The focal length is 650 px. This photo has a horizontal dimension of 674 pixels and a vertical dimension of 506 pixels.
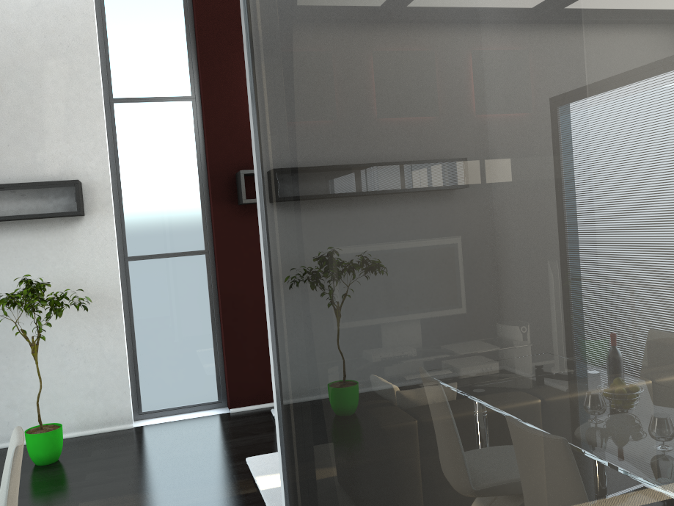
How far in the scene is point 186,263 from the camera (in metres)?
6.32

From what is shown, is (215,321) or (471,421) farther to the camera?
(215,321)

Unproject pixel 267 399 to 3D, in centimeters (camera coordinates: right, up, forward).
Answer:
(-68, -143, 636)

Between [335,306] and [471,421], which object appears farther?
[335,306]

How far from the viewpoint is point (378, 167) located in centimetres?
99

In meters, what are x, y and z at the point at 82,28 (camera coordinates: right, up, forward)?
(-2.29, 2.02, 5.80)

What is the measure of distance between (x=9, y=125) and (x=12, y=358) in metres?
2.05

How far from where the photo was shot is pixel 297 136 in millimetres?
1458

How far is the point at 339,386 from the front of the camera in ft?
4.28

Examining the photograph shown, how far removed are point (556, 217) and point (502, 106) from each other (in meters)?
0.13

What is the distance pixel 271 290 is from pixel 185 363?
470cm

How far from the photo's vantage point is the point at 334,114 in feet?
3.87

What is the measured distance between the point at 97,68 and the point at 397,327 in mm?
5658

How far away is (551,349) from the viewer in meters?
0.60

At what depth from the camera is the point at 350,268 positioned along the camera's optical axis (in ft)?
3.82

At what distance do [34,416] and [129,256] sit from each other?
1.64 metres

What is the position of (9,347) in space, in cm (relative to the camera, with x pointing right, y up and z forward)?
(-289, -83, 568)

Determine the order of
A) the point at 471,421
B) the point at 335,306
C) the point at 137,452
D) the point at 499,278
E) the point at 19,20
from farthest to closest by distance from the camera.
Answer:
the point at 19,20
the point at 137,452
the point at 335,306
the point at 471,421
the point at 499,278

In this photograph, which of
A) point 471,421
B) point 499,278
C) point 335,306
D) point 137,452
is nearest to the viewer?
point 499,278

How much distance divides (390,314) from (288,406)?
938mm

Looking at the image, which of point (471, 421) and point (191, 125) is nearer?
point (471, 421)

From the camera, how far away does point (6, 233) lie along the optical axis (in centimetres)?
566

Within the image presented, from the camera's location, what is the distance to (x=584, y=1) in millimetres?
516
